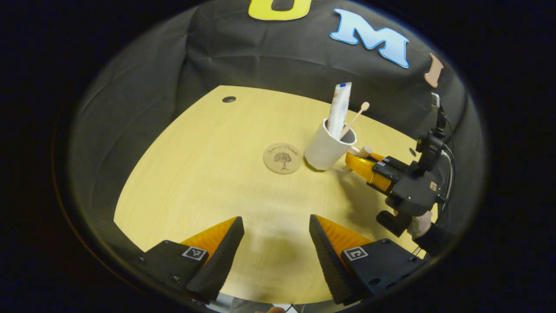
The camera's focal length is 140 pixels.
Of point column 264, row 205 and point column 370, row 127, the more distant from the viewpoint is point column 370, row 127.
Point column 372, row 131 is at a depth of 40.4cm.
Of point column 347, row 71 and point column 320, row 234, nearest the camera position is point column 320, row 234.
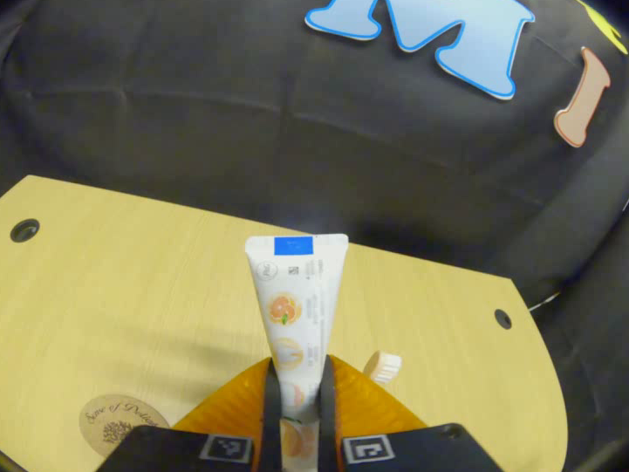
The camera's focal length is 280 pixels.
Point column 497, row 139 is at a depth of 36.1cm.
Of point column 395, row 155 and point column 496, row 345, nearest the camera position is point column 496, row 345.
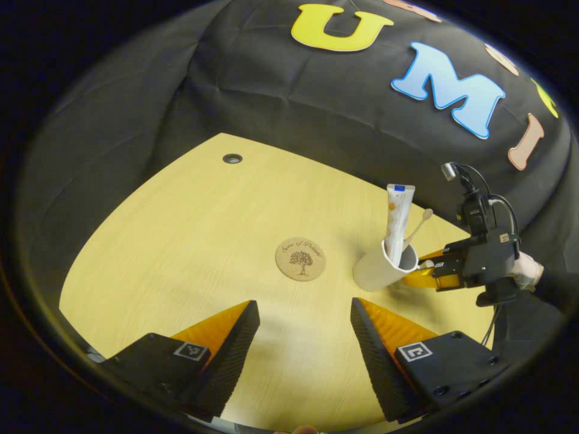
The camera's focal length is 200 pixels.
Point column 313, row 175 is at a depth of 53.4cm.
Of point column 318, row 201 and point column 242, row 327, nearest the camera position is point column 242, row 327.
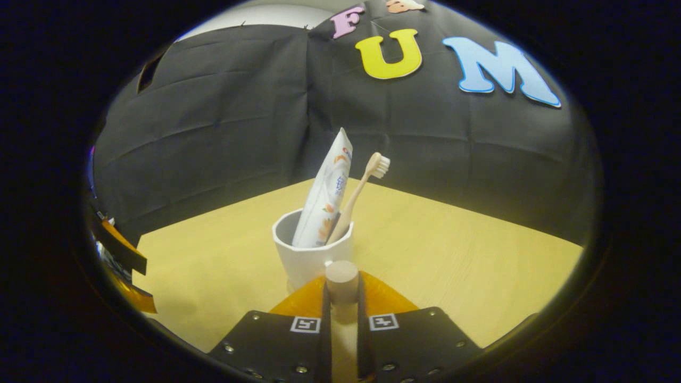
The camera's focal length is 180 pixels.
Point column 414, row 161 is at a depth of 48.7cm.
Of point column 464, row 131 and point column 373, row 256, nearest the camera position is point column 373, row 256.
